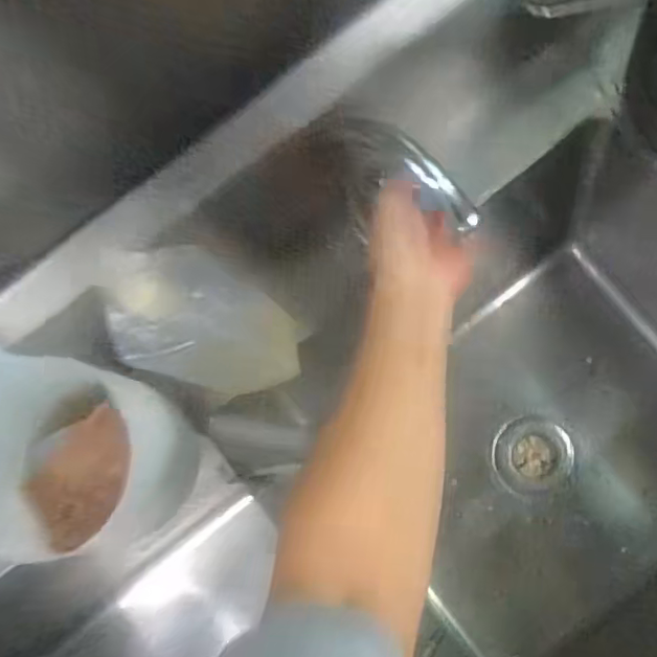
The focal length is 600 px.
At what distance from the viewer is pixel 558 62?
605 mm

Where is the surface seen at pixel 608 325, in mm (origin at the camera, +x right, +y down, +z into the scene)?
(414, -5, 826)

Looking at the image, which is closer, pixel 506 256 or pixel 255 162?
pixel 255 162

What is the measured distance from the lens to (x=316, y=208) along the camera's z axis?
0.620 meters

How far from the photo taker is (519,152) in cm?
66.7

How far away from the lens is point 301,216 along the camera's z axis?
617mm

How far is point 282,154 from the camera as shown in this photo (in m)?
0.576

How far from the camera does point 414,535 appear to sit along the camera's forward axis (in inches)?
13.70

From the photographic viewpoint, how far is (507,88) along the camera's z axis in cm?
63.0

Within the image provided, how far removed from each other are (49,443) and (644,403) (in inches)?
28.53

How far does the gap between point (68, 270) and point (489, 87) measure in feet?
1.385

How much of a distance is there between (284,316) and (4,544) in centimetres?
35.7

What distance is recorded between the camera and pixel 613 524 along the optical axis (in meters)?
0.759

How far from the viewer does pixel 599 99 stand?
611mm

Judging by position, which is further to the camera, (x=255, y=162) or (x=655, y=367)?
(x=655, y=367)

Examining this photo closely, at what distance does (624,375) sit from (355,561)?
2.145 ft

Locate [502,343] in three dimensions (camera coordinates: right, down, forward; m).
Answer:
(0.268, 0.024, 0.878)

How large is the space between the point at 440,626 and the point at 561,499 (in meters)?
0.249

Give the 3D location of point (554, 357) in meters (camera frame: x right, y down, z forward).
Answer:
(0.346, 0.043, 0.860)

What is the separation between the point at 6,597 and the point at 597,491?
74.8 cm
